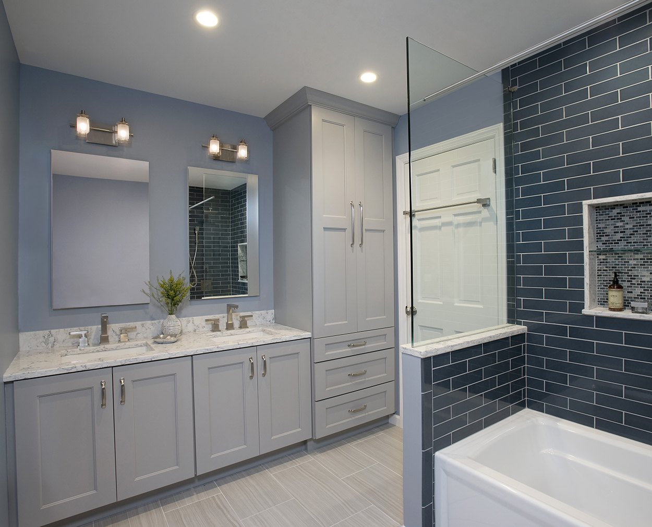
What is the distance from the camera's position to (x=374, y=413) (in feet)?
10.4

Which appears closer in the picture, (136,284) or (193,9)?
(193,9)

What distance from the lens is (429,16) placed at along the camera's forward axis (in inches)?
78.7

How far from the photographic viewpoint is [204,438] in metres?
2.39

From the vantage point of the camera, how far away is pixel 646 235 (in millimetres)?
1894

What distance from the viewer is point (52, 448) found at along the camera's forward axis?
6.37 ft

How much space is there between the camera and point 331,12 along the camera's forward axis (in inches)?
77.3

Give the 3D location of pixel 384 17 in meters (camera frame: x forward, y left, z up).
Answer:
(2.01, -0.31, 1.30)

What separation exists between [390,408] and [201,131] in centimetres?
279

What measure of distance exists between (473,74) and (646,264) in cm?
134

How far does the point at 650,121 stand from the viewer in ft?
6.15

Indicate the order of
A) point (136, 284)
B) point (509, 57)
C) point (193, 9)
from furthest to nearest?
1. point (136, 284)
2. point (509, 57)
3. point (193, 9)

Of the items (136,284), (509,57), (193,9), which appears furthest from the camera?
(136,284)

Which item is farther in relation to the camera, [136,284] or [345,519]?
[136,284]

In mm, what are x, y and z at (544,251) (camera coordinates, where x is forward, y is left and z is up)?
(2299, -1322, 73)

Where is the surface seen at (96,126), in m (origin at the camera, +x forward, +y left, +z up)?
(2.58, 1.56, 0.93)

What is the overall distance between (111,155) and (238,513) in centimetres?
244

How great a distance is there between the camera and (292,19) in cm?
200

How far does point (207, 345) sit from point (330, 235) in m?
1.20

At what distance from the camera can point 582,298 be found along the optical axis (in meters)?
2.13

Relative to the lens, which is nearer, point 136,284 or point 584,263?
point 584,263

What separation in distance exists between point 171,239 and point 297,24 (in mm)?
1719

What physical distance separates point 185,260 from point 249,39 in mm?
1614
